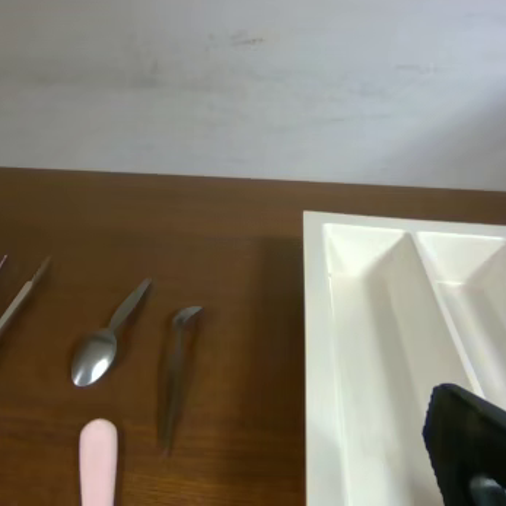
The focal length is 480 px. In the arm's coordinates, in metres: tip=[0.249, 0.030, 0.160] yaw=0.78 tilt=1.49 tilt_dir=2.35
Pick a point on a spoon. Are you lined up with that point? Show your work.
Spoon: pixel (95, 355)
Spot straight below the gripper: below the picture
Offset right in the picture ≈ -0.076 m
Offset up in the picture ≈ 0.183 m
Picture right, in the arm's axes = (cos(yaw), sin(yaw)) = (cos(0.78), sin(0.78)) = (0.711, 0.703)
Picture up, in the arm's axes = (-sin(yaw), cos(yaw)) = (-0.703, 0.711)
Move = offset right · picture right + offset up · picture up = -0.076 · (0.711, 0.703) + 0.183 · (-0.703, 0.711) = (-0.183, 0.077) m
Target = tip + move = (0.249, 0.030) + (-0.183, 0.077) = (0.066, 0.107) m
Length of the move = √((-0.183)² + 0.077²) = 0.199 m
Lined up (within 0.02 m)? 0.199 ≥ 0.02, so no
